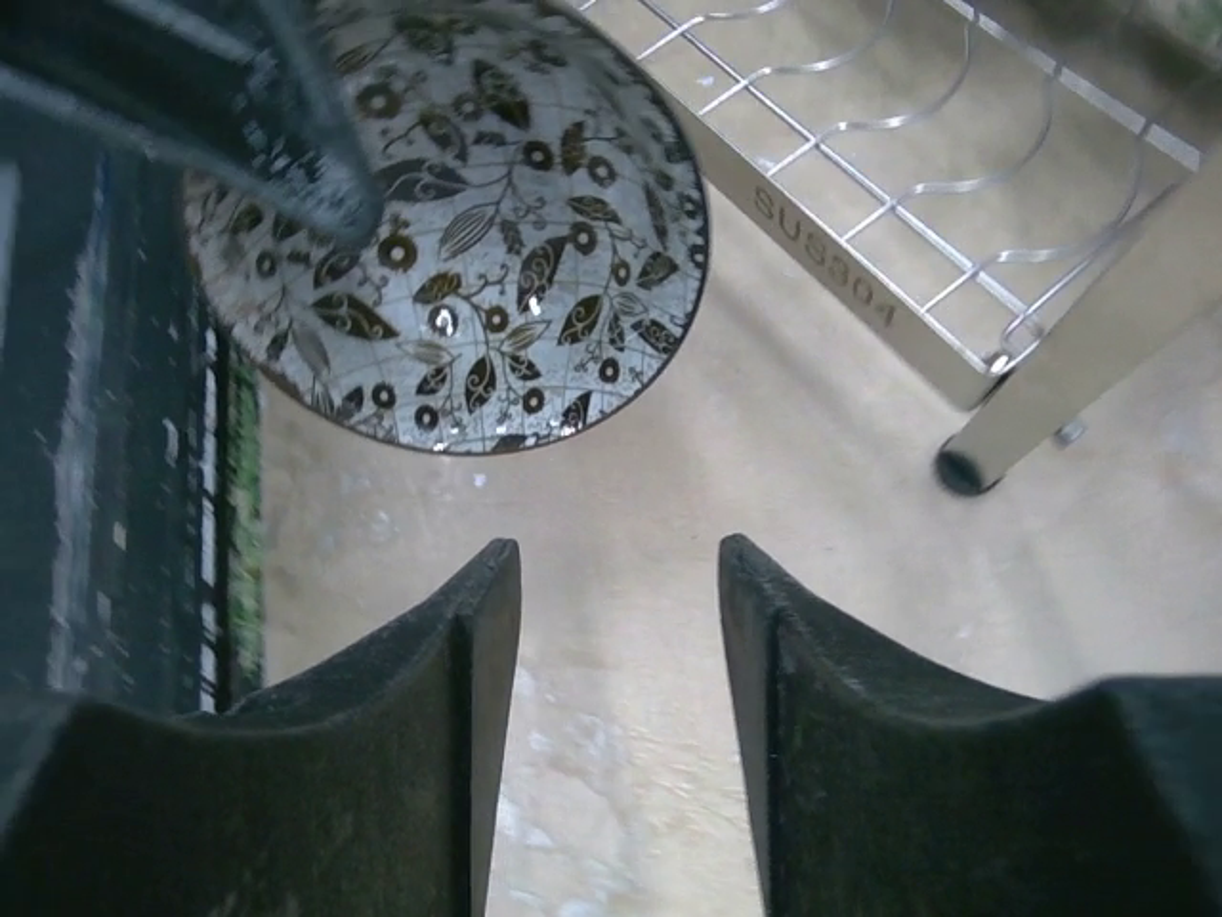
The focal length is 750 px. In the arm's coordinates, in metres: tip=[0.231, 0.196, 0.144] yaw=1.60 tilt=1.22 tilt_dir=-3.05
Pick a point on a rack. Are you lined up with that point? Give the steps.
Rack: pixel (978, 167)
Going straight down, the gripper lands at: (683, 625)
Error right in the picture ≈ 0.129 m
Error up in the picture ≈ 0.185 m
Picture right, in the arm's axes = (cos(yaw), sin(yaw)) = (cos(1.60), sin(1.60)) = (-0.029, 1.000)
Picture up, in the arm's axes = (-sin(yaw), cos(yaw)) = (-1.000, -0.029)
Move = error right * picture right + error up * picture up = 0.129 * (-0.029, 1.000) + 0.185 * (-1.000, -0.029) = (-0.189, 0.124) m
Goal = tip + move = (0.231, 0.196) + (-0.189, 0.124) = (0.042, 0.320) m
Length of the move = sqrt((-0.189)^2 + 0.124^2) = 0.226 m
Lined up (within 0.02 m)? 0.226 >= 0.02, so no
